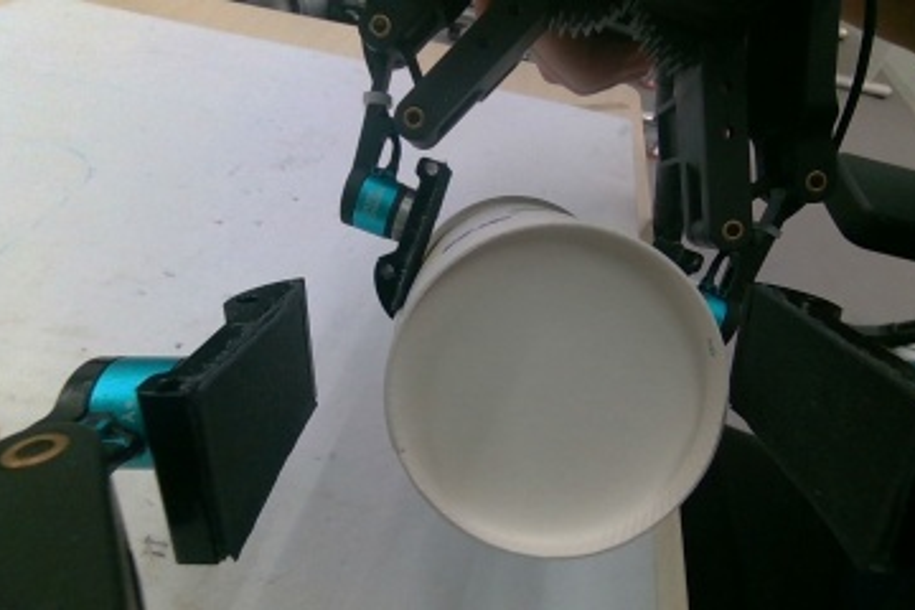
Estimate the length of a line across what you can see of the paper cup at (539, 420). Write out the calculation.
True span ≈ 4.8 cm
Edge pixels: (488, 542), (618, 236)
Apparent span = √((618 − 488)² + (542 − 236)²) = 332 px
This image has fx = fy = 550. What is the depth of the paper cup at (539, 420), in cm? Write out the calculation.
Distance = focal length × true span ÷ apparent span = 550 × 4.8 ÷ 332 = 8.0 cm
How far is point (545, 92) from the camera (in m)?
0.451
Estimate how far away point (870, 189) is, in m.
0.315
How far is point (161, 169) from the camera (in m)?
0.311
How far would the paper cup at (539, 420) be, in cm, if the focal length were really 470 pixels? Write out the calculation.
Distance = focal length × true span ÷ apparent span = 470 × 4.8 ÷ 332 = 6.8 cm
